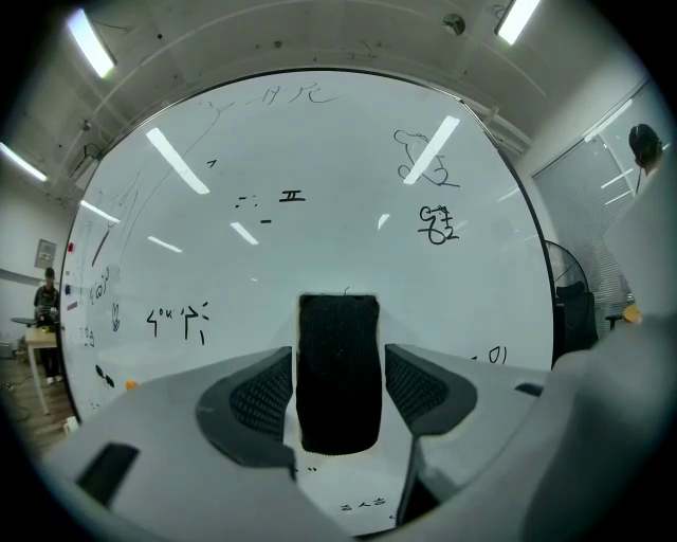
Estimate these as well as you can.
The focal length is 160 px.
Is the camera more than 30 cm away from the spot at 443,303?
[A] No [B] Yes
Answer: [A]
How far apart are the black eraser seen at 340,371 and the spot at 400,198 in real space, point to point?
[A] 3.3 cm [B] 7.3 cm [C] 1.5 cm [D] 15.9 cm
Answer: [D]
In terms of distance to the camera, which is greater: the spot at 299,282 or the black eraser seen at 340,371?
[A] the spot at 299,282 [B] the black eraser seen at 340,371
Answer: [A]
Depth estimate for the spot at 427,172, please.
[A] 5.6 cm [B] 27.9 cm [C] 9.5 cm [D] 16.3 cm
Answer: [D]
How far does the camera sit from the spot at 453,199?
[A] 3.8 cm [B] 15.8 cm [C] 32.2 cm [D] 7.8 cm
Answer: [B]
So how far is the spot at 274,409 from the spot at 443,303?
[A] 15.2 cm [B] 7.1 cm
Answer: [A]
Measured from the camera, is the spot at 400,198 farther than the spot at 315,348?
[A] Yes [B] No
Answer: [A]
